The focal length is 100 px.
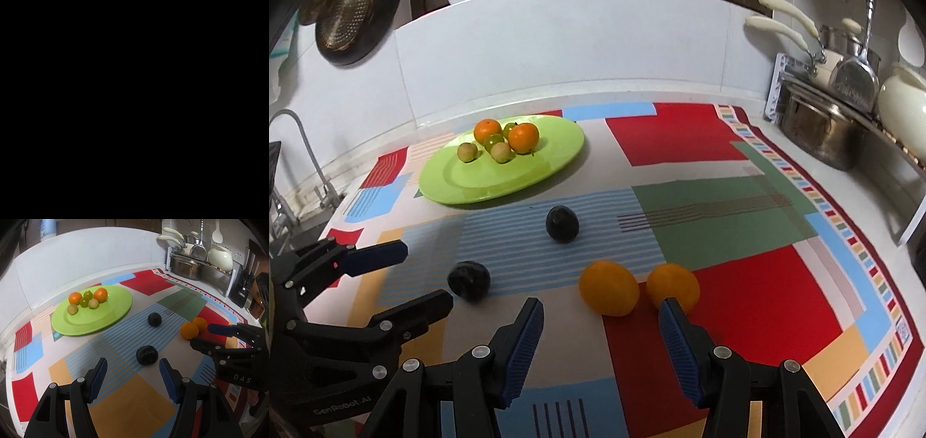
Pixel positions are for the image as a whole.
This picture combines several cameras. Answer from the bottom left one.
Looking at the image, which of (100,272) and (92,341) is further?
(100,272)

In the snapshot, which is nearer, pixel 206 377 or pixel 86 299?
pixel 206 377

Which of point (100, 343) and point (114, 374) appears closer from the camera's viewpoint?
point (114, 374)

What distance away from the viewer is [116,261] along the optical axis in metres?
0.338

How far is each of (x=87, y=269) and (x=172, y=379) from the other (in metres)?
0.387

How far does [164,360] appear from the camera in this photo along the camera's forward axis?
0.104 meters

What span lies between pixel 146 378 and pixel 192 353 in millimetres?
93

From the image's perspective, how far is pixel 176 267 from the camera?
45.4 cm

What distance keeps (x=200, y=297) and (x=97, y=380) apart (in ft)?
1.295

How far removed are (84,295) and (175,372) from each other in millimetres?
289

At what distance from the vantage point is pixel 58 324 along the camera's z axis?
0.614 ft

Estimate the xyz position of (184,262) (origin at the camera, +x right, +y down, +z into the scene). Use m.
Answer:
(0.267, -0.371, 0.400)

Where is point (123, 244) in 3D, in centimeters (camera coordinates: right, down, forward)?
(-4.1, -35.5, 30.2)

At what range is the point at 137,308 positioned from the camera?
24.3cm

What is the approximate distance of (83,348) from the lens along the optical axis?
0.167 meters

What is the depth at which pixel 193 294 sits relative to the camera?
312 millimetres

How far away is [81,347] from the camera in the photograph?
167 mm
